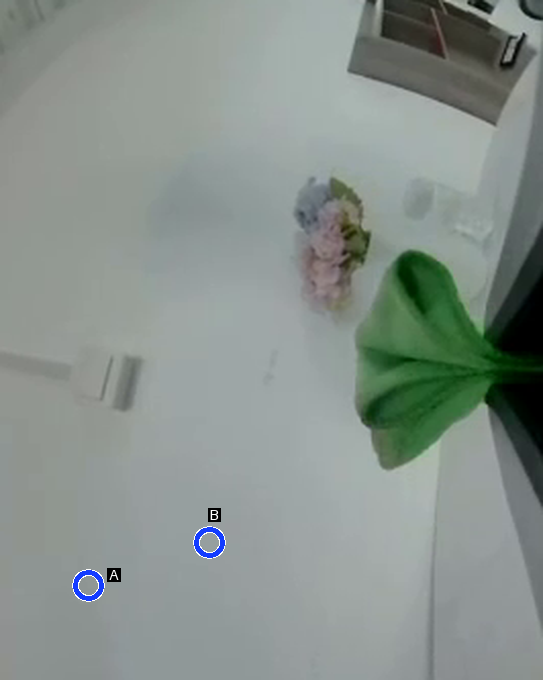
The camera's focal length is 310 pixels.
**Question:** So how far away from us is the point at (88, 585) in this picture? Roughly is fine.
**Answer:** around 40 cm

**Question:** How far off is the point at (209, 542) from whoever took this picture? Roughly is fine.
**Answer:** around 43 cm

